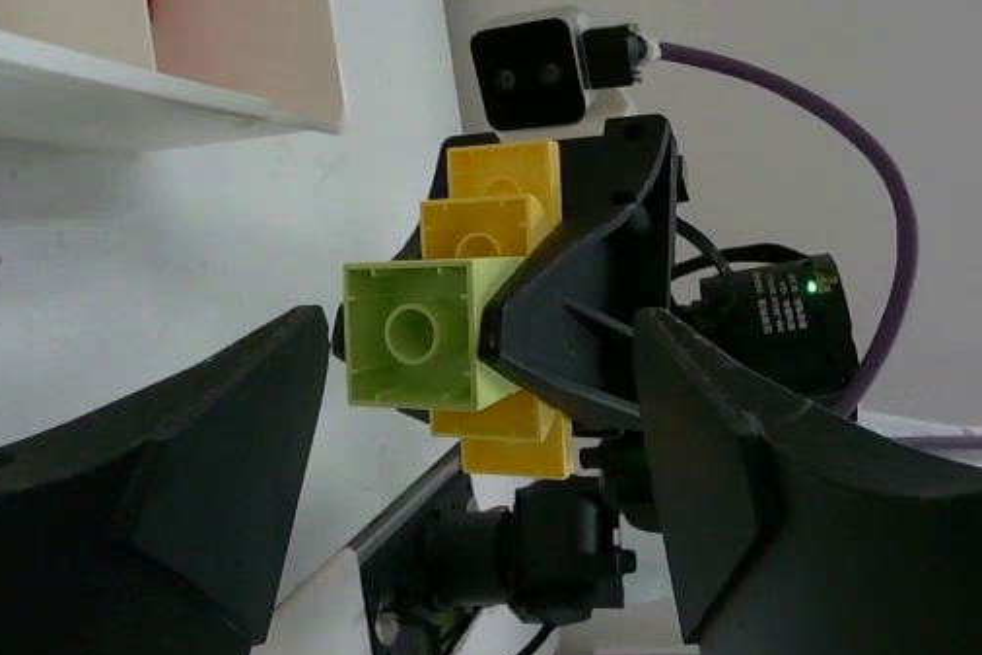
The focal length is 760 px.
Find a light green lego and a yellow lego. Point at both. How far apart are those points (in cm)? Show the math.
Light green lego: at (409, 311), depth ≈ 17.1 cm
Yellow lego: at (487, 457), depth ≈ 21.1 cm
Gap in the image plane ≈ 4.7 cm
Depth gap = 21.1 - 17.1 = 4.0 cm
Total distance = sqrt(gap in the image plane^2 + depth gap^2) = sqrt(4.7^2 + 4.0^2) = 6.2 cm
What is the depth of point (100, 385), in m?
0.290
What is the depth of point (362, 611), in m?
0.444
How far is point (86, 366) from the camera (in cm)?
28.5
